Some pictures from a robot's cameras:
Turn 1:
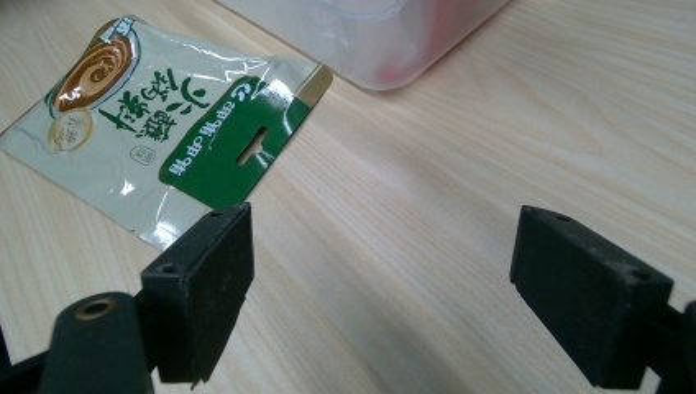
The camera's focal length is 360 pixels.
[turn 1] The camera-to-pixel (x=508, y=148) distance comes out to 162 mm.
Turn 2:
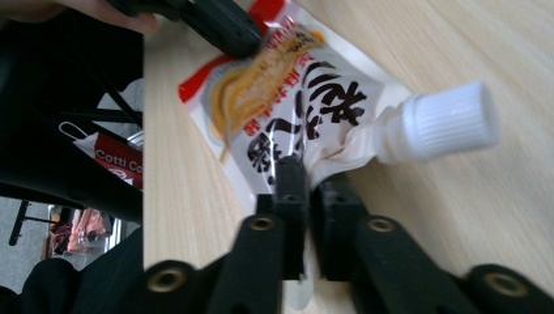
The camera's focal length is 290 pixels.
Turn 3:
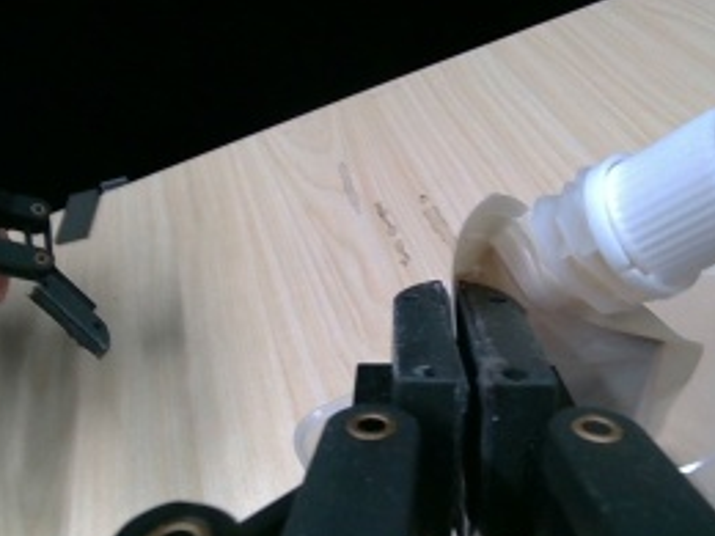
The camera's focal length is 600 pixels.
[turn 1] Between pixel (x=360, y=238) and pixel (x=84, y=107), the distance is 184 mm.
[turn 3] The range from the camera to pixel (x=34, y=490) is 270 mm.
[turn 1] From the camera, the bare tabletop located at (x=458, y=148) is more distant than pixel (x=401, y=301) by 31 mm.
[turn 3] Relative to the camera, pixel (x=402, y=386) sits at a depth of 76 mm.
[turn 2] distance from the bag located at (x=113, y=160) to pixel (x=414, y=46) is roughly 1055 mm
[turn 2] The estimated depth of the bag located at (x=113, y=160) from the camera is 977 mm.
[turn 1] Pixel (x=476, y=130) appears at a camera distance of 170 mm.
